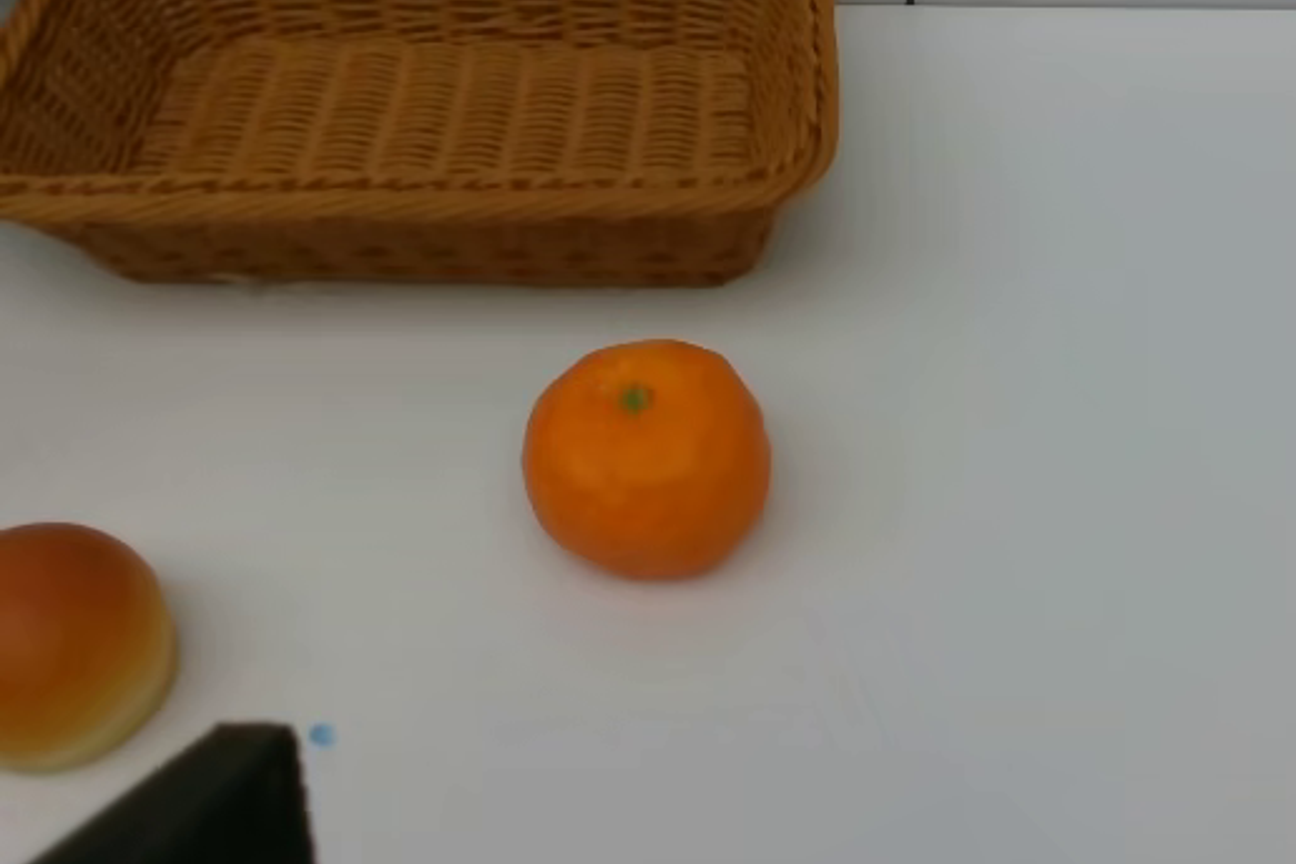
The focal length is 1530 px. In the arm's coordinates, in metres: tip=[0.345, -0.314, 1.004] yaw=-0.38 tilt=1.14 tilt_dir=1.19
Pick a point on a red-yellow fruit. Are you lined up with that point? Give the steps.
Red-yellow fruit: pixel (76, 644)
Where the gripper would land, going straight down: below the picture
Offset right in the picture ≈ -0.179 m
Offset up in the picture ≈ 0.161 m
Picture right, in the arm's axes = (cos(yaw), sin(yaw)) = (cos(-0.38), sin(-0.38)) = (0.929, -0.371)
Picture up, in the arm's axes = (-sin(yaw), cos(yaw)) = (0.371, 0.929)
Move = offset right * picture right + offset up * picture up = -0.179 * (0.929, -0.371) + 0.161 * (0.371, 0.929) = (-0.107, 0.216) m
Target = tip + move = (0.345, -0.314) + (-0.107, 0.216) = (0.238, -0.098) m
Distance to move = sqrt((-0.107)^2 + 0.216^2) = 0.241 m
Lined up (within 0.02 m)? 0.241 >= 0.02, so no
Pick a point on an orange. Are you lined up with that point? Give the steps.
Orange: pixel (646, 460)
Where the gripper would land, going straight down: below the picture
Offset right in the picture ≈ -0.039 m
Offset up in the picture ≈ 0.219 m
Picture right, in the arm's axes = (cos(yaw), sin(yaw)) = (cos(-0.38), sin(-0.38)) = (0.929, -0.371)
Picture up, in the arm's axes = (-sin(yaw), cos(yaw)) = (0.371, 0.929)
Move = offset right * picture right + offset up * picture up = -0.039 * (0.929, -0.371) + 0.219 * (0.371, 0.929) = (0.045, 0.218) m
Target = tip + move = (0.345, -0.314) + (0.045, 0.218) = (0.390, -0.096) m
Distance to move = sqrt(0.045^2 + 0.218^2) = 0.223 m
Lined up (within 0.02 m)? 0.223 >= 0.02, so no
